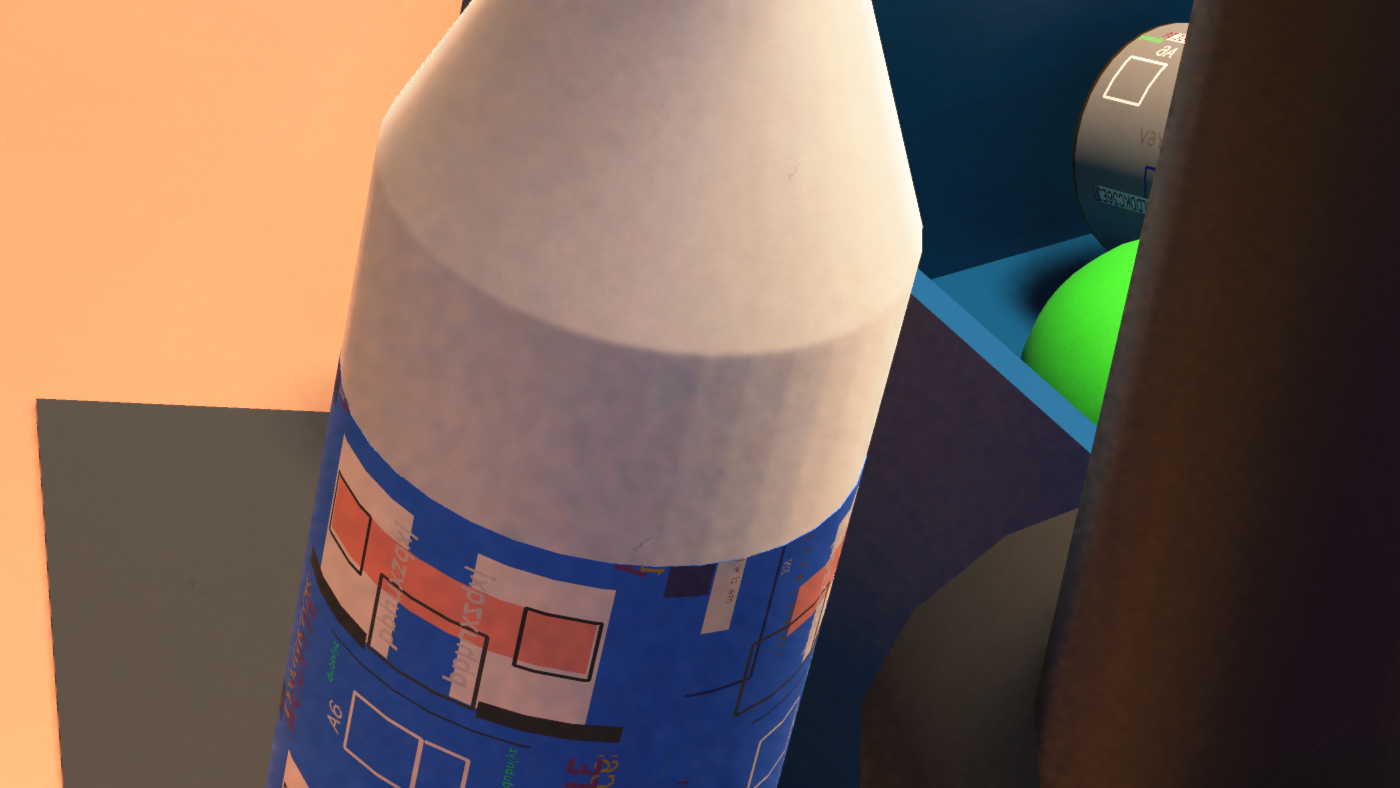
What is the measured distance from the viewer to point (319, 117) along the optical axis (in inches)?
35.28

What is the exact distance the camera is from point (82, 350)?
0.81 meters

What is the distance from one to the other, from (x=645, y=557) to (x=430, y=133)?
0.06 meters

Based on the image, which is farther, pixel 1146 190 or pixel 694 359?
pixel 1146 190

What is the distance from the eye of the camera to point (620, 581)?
54.7 centimetres

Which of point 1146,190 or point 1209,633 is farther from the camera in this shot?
point 1146,190

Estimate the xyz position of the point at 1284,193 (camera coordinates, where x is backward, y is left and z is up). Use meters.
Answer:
(-0.412, -0.059, 0.020)

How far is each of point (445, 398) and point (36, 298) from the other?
0.30 m

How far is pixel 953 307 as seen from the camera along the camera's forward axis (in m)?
0.66

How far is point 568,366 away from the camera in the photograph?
527mm

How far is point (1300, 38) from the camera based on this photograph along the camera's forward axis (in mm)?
402

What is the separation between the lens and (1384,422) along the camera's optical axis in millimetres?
422

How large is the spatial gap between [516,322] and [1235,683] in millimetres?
123

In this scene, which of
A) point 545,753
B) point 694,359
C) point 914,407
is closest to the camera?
point 694,359

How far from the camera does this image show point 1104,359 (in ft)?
2.55

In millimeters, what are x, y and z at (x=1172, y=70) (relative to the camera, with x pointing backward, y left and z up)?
(-841, -98, 67)

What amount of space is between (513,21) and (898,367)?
163 mm

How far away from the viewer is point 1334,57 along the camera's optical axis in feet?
1.31

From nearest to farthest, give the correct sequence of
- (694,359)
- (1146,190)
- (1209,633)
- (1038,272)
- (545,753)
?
(1209,633) → (694,359) → (545,753) → (1146,190) → (1038,272)

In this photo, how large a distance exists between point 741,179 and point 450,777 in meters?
0.10

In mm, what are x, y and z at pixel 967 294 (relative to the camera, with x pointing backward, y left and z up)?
(-881, -58, 22)

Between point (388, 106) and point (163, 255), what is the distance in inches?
3.26

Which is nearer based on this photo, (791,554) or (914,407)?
(791,554)
